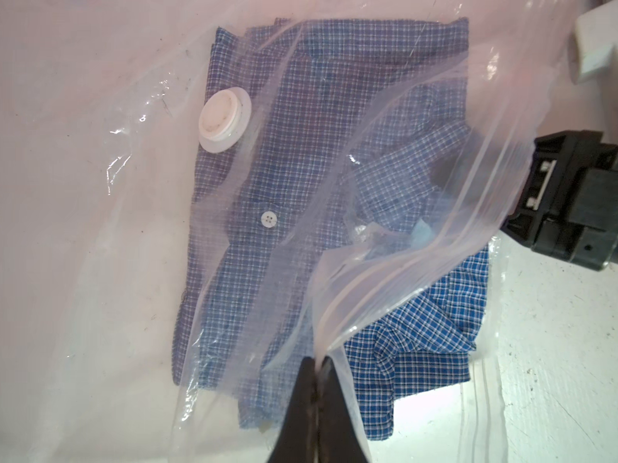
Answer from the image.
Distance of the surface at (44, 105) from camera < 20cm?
no
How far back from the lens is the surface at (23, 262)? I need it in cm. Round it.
roughly 24cm
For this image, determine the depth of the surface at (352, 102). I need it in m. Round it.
roughly 0.21m
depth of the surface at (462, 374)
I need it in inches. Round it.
roughly 8in
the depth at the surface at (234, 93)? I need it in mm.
roughly 227mm
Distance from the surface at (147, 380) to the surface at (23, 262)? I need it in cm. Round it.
roughly 15cm
